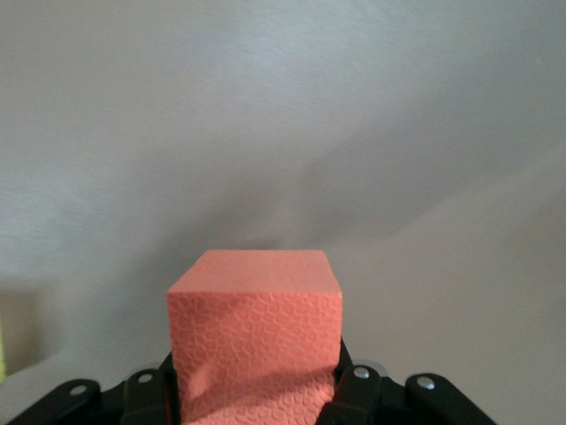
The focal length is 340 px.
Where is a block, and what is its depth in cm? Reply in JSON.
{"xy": [256, 314], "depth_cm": 11.1}
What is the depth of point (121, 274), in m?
0.260
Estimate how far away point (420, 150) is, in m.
0.255
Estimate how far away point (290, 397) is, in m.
0.116
